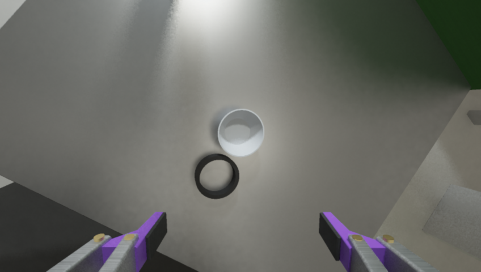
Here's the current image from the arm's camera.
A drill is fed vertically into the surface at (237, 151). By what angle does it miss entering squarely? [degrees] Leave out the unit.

61

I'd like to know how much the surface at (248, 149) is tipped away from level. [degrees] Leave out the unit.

61

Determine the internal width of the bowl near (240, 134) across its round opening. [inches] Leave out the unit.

3.7

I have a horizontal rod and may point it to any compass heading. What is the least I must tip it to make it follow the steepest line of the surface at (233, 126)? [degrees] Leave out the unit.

0

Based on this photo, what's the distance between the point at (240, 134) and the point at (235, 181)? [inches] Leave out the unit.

4.0

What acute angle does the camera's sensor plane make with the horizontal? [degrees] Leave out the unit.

18

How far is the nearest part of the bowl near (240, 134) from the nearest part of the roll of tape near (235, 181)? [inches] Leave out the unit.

0.5

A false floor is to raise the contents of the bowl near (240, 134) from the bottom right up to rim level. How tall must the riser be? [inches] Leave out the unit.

1.2

